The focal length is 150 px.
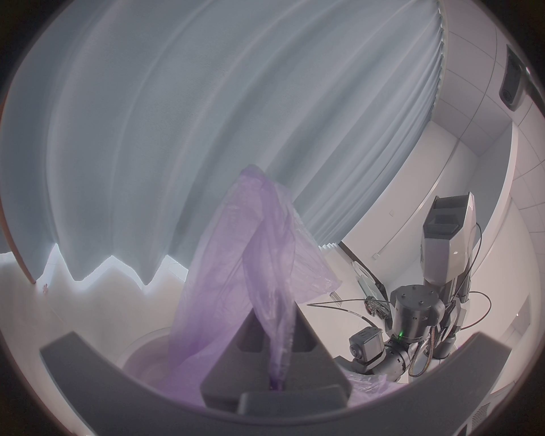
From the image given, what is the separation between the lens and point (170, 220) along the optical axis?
0.325m

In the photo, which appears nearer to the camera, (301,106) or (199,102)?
(199,102)

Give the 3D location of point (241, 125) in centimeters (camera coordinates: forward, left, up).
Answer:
(27.3, 6.6, 19.5)

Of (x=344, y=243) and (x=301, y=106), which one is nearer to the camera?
(x=301, y=106)

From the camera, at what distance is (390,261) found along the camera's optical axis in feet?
5.780

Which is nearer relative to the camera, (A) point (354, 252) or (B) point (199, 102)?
(B) point (199, 102)

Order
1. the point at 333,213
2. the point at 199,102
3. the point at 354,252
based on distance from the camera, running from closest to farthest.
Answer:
the point at 199,102 < the point at 333,213 < the point at 354,252

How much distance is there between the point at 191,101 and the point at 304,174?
14.74 inches

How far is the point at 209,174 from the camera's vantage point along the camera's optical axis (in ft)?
1.011

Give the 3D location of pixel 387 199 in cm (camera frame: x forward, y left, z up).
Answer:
(178.0, -164.1, 26.4)

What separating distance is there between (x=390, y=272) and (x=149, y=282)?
2.612m

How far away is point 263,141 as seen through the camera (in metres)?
0.289

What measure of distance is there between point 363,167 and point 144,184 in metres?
1.002

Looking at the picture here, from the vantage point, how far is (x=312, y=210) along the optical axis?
764 mm

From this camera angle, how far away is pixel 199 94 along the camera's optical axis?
146 millimetres

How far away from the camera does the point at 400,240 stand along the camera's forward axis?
169.3 cm

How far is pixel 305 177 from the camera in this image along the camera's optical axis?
0.464m

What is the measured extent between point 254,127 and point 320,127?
234mm

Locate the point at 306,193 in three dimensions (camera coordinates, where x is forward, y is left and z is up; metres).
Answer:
(0.636, -0.148, 0.110)

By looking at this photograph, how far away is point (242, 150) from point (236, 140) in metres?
0.025

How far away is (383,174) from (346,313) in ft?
4.258

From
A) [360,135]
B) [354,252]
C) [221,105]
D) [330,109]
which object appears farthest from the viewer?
[354,252]

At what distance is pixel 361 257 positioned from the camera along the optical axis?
1984 millimetres
